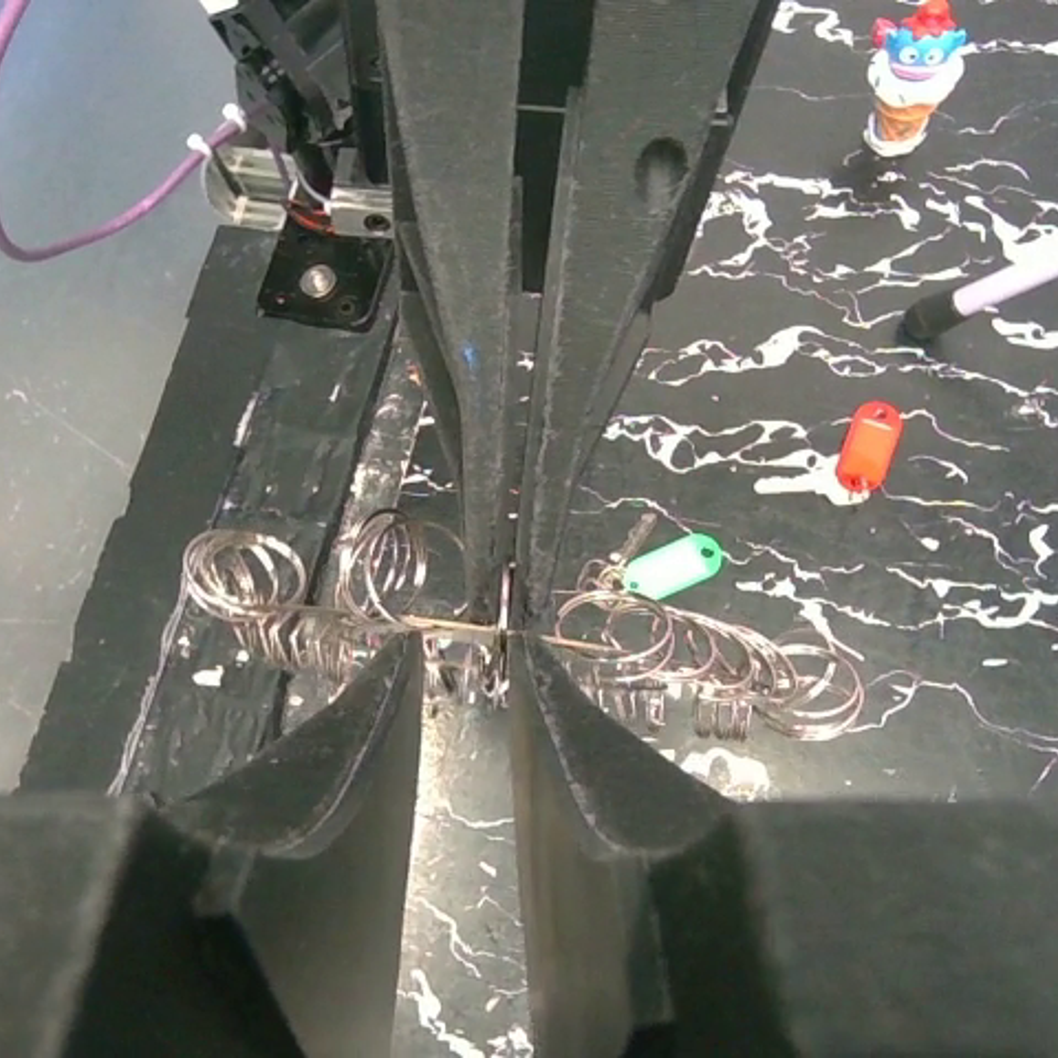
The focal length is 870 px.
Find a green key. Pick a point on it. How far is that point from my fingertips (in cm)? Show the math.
Where the fingertips would meet: pixel (464, 653), depth ≈ 14.9 cm
Green key: pixel (688, 560), depth ≈ 41.3 cm
Ahead = object depth - fingertip depth = 41.3 - 14.9 = 26.4 cm
Right of the fingertips ≈ 10.5 cm
Down from the fingertips ≈ -0.9 cm
Straight-line distance = √(ahead² + right² + down²) = √(26.4² + 10.5² + (-0.9)²) = 28.4 cm
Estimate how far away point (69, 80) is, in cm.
57.7
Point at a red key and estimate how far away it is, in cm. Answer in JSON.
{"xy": [876, 430], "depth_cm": 41.9}
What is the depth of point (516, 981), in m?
0.37
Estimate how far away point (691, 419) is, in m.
0.44
